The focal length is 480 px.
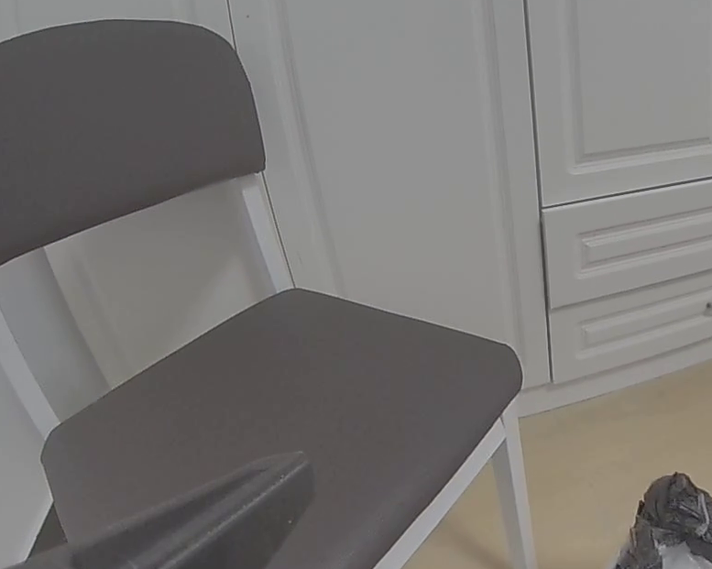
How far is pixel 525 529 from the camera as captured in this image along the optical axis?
52.8cm

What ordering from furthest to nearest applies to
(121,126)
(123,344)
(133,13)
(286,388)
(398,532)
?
(123,344), (133,13), (121,126), (286,388), (398,532)

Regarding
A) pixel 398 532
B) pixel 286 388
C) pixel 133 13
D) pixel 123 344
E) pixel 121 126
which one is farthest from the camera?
pixel 123 344

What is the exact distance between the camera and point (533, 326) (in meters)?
0.793

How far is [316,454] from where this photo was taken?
377mm

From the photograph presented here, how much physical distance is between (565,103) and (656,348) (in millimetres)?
541

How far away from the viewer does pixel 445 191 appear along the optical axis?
2.258 ft

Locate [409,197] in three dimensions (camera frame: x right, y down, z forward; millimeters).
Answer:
(75, -127, 695)

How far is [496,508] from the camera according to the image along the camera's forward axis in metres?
0.748

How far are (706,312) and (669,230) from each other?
0.803 feet

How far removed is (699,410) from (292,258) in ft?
2.627

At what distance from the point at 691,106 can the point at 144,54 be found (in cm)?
77.9

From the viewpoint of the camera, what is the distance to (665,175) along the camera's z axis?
2.142ft

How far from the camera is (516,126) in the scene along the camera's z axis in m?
0.637

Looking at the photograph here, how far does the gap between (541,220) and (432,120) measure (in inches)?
9.18

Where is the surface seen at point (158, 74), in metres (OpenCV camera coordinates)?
(-0.232, -0.223, 0.514)

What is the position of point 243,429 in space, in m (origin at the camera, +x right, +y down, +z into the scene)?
(-0.101, 0.124, 0.424)

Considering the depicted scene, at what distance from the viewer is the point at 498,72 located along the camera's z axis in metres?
0.603

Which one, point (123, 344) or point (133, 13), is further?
point (123, 344)

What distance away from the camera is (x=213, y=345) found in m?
0.565

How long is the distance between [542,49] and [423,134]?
0.691 ft

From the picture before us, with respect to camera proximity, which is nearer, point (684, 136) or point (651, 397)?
point (684, 136)
